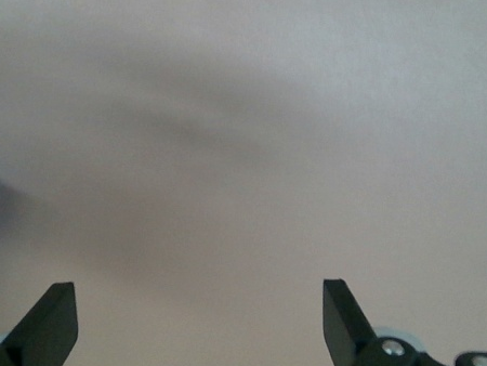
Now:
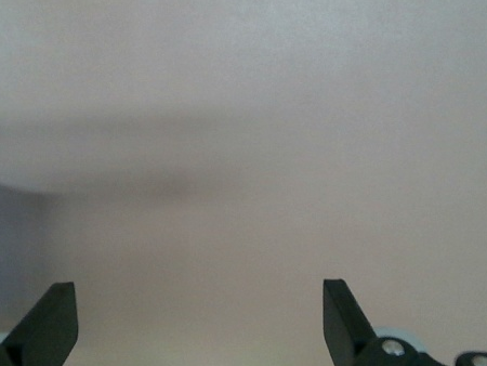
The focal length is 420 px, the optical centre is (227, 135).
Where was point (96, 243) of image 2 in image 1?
[51, 258]
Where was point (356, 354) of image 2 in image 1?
on the gripper
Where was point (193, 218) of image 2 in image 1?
[158, 272]
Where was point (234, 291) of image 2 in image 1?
[174, 361]
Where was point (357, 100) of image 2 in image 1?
[378, 218]
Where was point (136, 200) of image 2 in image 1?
[106, 232]
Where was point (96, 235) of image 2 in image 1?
[53, 251]
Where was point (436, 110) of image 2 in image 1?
[462, 262]
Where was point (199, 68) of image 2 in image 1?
[219, 123]
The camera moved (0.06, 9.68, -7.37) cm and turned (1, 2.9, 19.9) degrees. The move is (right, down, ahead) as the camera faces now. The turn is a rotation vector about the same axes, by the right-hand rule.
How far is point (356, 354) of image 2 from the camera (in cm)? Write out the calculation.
Same point in image 1: it moves with the camera, so can't triangulate
Estimated depth ≈ 11.2 cm
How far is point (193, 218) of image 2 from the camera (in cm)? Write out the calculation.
Same point in image 1: (158, 272)
Lens distortion: small
With the camera's turn undone = (158, 272) rotated by (-1, -2.9, -19.9) degrees = (189, 300)
Parallax in y = 300 - 218 = 82 px
Pixels from centre = 300 - 135 = 165 px
Depth = (focal length * move down - pixels from centre * move ahead) / parallax = (420 * 9.68 - 165 * (-7.37)) / 82 = (4065.6 - (-1216.05)) / 82 = 5281.65 / 82 = 64.4 cm
